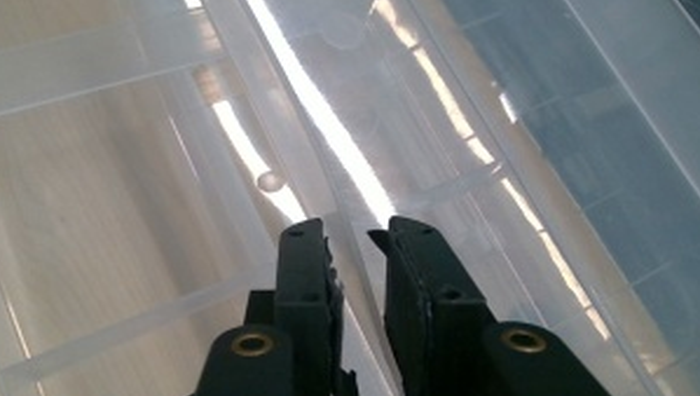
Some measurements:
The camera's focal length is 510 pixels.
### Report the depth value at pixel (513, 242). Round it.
Depth: 33 cm.

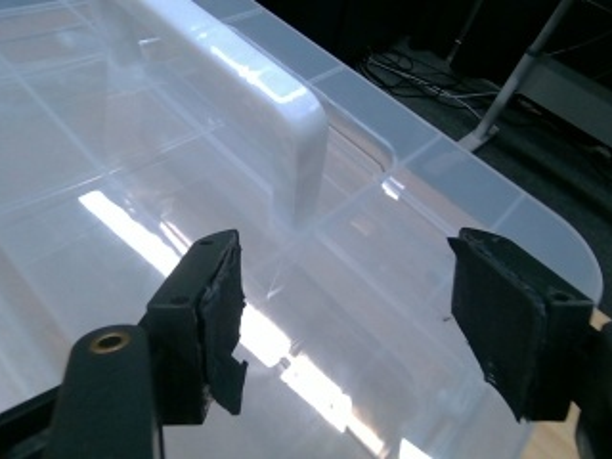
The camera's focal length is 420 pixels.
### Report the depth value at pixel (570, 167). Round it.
Depth: 167 cm.

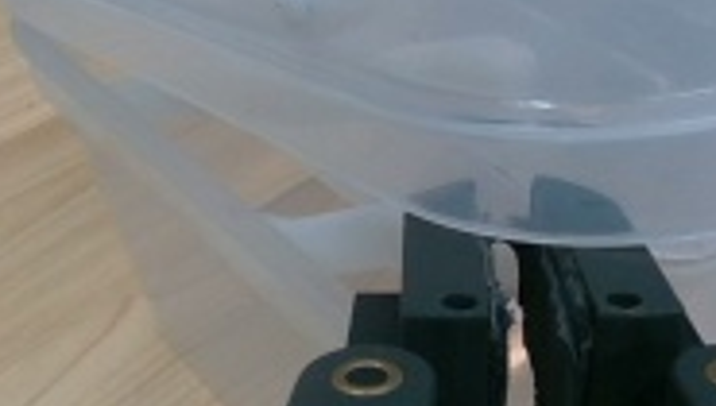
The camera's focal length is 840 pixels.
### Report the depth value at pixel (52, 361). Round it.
Depth: 25 cm.

